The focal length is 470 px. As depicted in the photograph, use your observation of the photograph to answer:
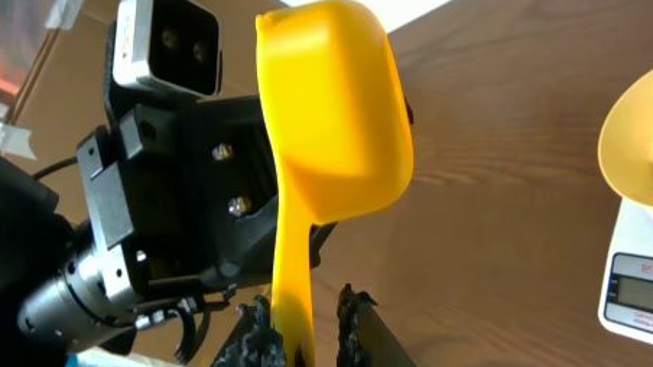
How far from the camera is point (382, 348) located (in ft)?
0.246

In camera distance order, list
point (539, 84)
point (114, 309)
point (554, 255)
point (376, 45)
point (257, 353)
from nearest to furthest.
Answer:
point (257, 353), point (376, 45), point (114, 309), point (554, 255), point (539, 84)

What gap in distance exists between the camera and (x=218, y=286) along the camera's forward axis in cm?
16.0

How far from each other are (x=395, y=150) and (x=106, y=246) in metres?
0.098

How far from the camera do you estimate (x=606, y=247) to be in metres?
0.428

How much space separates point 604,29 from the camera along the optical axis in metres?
0.516

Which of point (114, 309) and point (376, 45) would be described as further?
point (114, 309)

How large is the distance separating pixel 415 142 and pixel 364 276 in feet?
0.727

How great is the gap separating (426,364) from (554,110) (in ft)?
1.044

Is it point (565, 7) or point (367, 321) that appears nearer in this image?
point (367, 321)

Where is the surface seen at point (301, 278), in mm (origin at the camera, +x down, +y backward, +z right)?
(19, -96, -5)

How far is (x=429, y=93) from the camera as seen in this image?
0.761 meters

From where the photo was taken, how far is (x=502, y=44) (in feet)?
2.151

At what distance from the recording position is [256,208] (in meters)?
0.157

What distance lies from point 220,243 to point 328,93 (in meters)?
0.074

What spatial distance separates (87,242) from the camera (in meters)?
0.185

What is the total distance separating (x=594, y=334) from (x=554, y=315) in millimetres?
40

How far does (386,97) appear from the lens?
0.106 m

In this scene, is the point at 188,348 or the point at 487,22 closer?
the point at 188,348

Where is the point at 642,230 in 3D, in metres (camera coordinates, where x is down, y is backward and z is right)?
(0.036, -0.383, 0.245)

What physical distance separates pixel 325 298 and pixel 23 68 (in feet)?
2.241

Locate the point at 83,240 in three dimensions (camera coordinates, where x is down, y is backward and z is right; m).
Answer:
(0.024, -0.188, -0.101)

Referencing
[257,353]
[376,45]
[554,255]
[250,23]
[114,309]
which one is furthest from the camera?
[250,23]
